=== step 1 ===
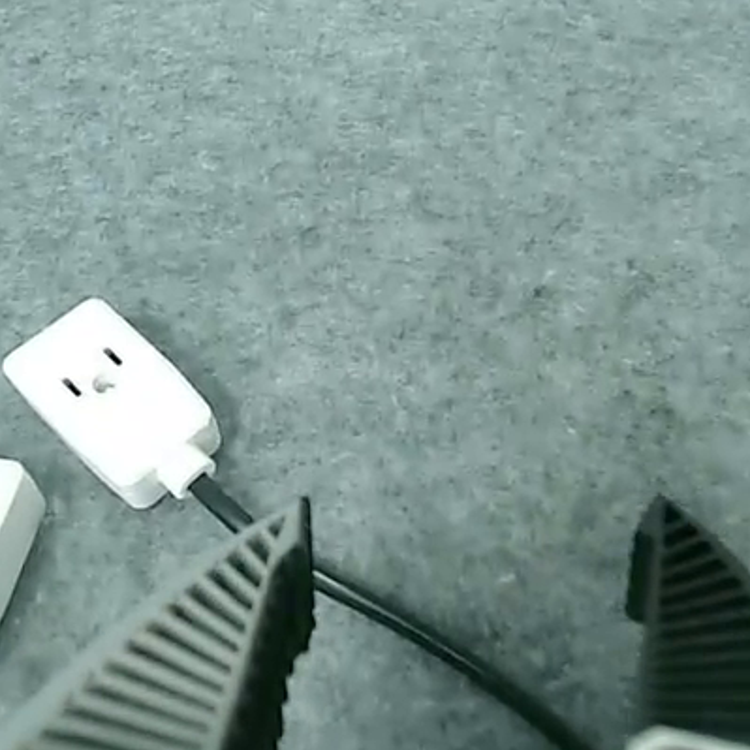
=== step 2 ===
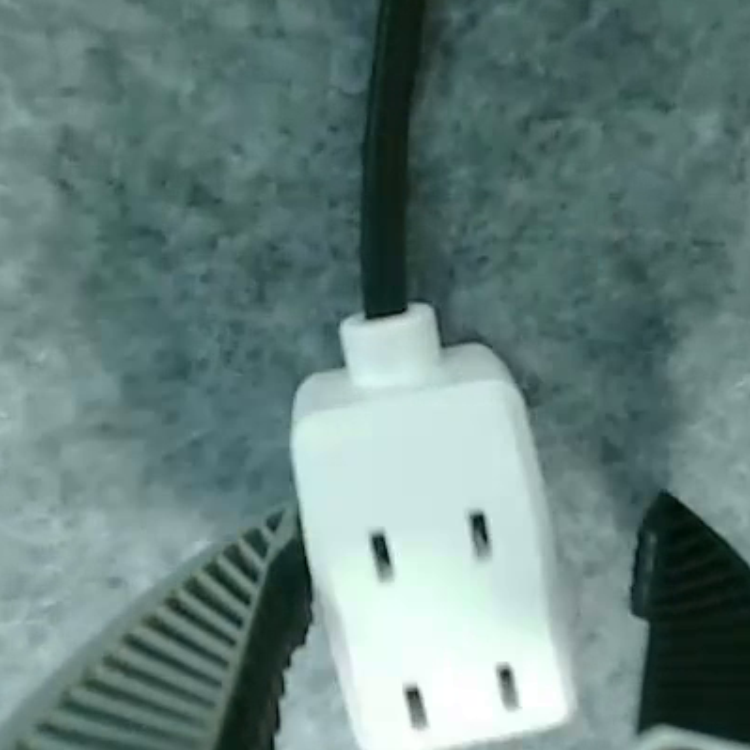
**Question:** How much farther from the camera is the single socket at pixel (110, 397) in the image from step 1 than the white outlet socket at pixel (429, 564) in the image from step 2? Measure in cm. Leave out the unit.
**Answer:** 9.9

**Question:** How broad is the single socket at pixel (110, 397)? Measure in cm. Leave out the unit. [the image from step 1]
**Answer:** 3.0

